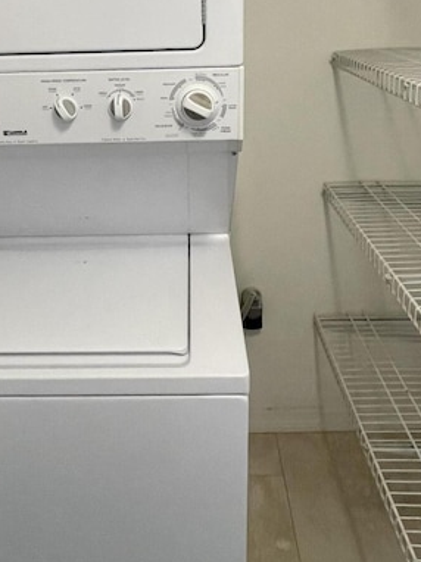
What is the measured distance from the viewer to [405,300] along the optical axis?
1350mm

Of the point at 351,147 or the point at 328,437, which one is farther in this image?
the point at 328,437

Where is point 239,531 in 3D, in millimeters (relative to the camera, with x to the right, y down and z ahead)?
(48, 455, 1196)

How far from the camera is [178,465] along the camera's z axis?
110cm

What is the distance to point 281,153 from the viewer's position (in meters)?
1.83

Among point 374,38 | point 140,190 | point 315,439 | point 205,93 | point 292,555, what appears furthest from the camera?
point 315,439

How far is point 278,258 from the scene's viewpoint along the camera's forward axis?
80.0 inches

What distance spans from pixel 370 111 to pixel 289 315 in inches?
32.2

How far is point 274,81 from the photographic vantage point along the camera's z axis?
67.0 inches

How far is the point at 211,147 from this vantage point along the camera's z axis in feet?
3.87

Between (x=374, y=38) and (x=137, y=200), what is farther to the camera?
(x=374, y=38)

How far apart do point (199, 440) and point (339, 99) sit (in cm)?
120

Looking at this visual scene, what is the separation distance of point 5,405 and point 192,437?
13.4 inches

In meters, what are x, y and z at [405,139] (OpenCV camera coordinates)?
(0.67, -0.50, 1.84)

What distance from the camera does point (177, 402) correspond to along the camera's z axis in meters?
1.03

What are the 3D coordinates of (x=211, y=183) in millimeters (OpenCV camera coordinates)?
(1, -242, 1288)

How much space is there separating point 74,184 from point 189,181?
0.91 feet

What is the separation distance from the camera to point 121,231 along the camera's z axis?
141 centimetres

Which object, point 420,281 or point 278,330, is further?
point 278,330

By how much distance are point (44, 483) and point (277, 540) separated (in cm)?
113

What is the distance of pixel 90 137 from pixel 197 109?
23 centimetres

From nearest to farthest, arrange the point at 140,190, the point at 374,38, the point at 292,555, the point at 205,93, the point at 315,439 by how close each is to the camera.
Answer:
the point at 205,93, the point at 140,190, the point at 374,38, the point at 292,555, the point at 315,439

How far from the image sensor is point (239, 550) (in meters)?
1.22
